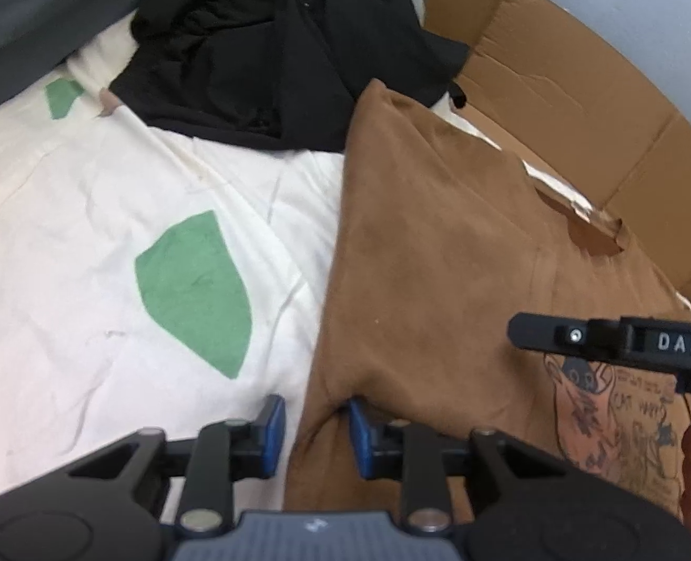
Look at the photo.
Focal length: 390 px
Prompt: How far back from the lens is point (82,63)? A rough figure will do.
Response: 23 cm

Prompt: How far back from the lens is point (52,55)? A rough figure will do.
Response: 21 cm

Prompt: How far back from the lens is point (204,191)? A rough figure will do.
Response: 20 cm

Prompt: How far back from the lens is point (331,482)? A rough figure will do.
Response: 14 cm

Prompt: How far back from the lens is point (337,375)? A rough figure will do.
Response: 15 cm

Prompt: How far back from the lens is point (83,346)? A rough figure will do.
Response: 14 cm

Prompt: Estimate the real-world distance between point (331,482) and point (337,375). A rough figure will do.
Response: 5 cm

